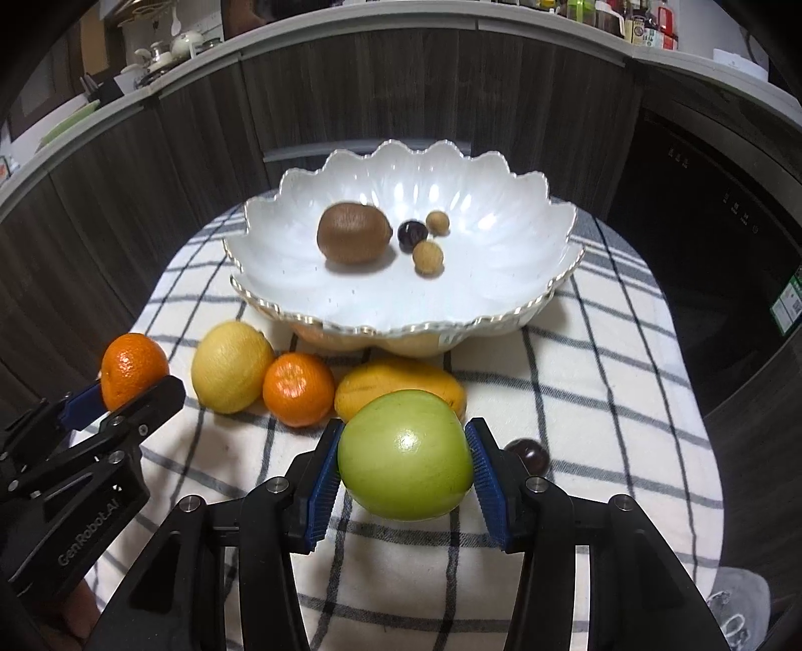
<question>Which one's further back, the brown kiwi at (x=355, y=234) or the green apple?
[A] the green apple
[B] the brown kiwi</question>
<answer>B</answer>
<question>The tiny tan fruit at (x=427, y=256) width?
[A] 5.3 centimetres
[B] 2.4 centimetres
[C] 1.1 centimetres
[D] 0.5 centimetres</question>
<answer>B</answer>
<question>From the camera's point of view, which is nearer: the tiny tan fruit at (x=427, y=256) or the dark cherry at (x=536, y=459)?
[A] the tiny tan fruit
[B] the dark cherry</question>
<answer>B</answer>
